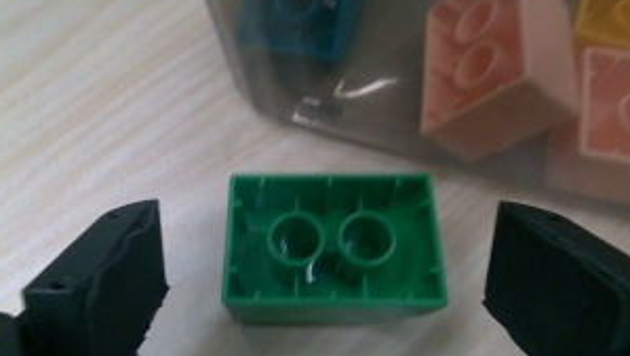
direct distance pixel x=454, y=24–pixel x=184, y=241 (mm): 99
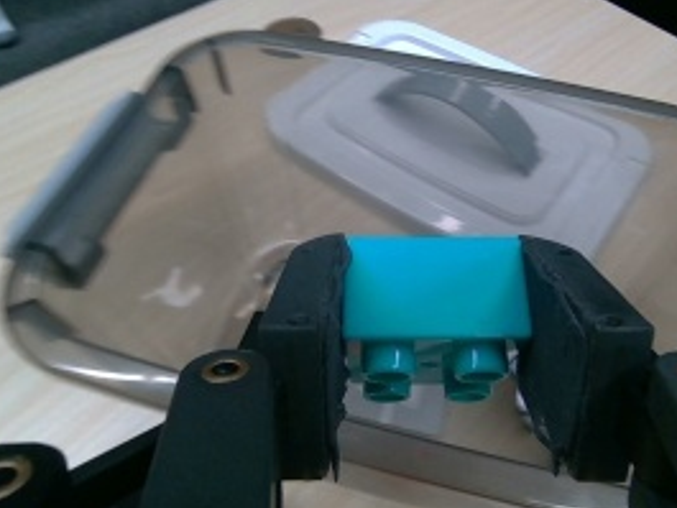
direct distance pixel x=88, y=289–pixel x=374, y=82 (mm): 141
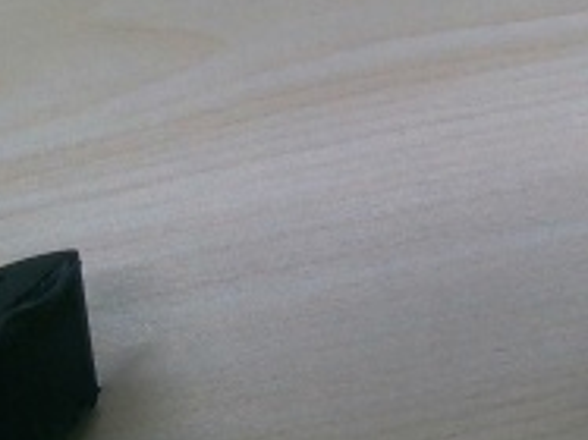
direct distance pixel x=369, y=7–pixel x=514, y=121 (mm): 37
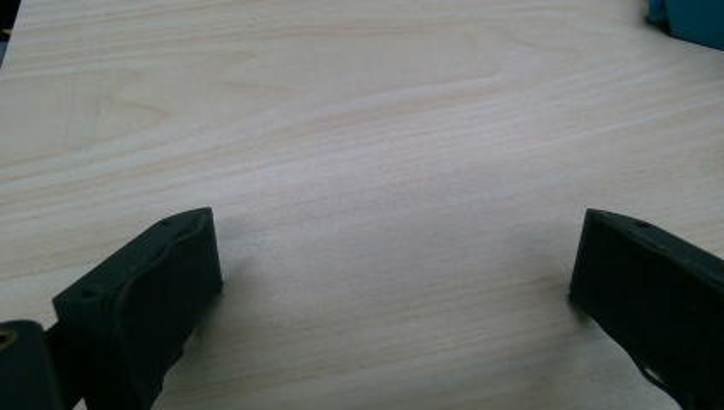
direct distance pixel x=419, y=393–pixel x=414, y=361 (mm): 7
